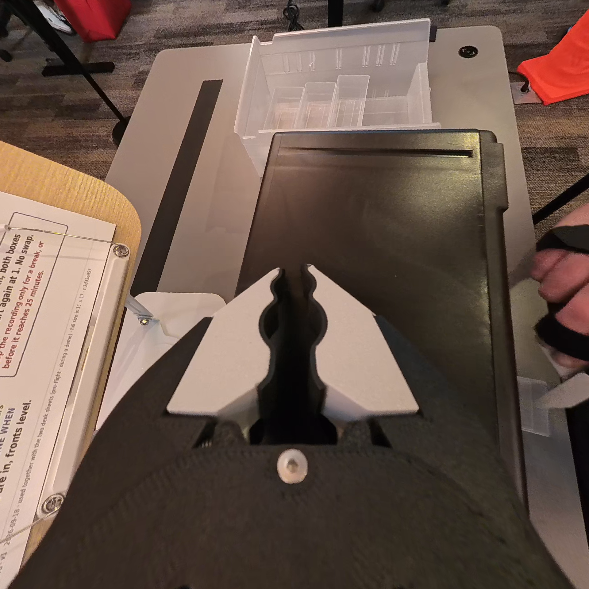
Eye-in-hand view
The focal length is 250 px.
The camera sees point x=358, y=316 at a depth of 9.5 centimeters.
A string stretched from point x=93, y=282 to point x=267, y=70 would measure 48.0 centimeters.
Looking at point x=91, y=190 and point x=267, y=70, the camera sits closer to point x=91, y=190.
